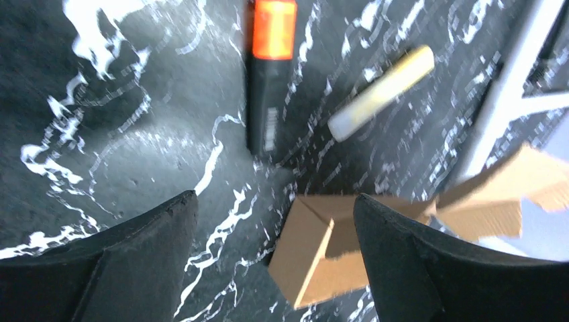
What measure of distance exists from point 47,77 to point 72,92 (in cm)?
1.2

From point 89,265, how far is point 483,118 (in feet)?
1.535

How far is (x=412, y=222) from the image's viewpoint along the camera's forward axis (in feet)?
0.334

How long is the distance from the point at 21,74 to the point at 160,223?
0.107 m

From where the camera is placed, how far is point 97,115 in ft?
0.525

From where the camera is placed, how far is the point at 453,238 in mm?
88

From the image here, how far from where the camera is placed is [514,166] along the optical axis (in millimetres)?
220

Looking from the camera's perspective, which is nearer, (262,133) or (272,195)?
(262,133)

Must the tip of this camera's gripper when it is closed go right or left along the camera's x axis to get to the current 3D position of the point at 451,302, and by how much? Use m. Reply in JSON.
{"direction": "right", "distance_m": 0.042}

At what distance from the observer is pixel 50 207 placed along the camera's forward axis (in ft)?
0.554

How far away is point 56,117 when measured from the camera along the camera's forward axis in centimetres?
15.0

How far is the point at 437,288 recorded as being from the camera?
0.072 m

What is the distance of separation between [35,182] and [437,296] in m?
0.197

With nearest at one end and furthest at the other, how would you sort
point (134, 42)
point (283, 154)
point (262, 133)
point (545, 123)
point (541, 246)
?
point (134, 42) → point (262, 133) → point (283, 154) → point (545, 123) → point (541, 246)

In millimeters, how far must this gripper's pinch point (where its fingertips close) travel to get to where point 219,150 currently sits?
80

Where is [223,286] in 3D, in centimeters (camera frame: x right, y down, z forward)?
(-5.5, 12.1, 28.5)

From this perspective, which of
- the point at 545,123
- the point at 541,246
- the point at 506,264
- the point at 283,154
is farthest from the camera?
the point at 541,246

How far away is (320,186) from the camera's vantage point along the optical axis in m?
0.293

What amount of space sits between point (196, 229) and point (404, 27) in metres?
0.248

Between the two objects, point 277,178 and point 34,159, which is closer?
point 34,159

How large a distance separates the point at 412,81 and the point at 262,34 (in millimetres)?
161

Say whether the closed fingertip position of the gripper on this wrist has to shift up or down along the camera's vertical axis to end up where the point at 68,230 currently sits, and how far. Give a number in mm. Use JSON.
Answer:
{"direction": "down", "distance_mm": 24}

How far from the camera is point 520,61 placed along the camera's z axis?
351 mm

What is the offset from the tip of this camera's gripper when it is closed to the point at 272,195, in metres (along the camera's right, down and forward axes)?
(-0.004, 0.011, 0.113)

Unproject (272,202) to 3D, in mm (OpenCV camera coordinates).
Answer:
(-6, 36, 267)

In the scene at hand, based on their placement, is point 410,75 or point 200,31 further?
point 410,75

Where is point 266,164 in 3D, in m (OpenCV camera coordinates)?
(-0.010, 0.001, 0.242)
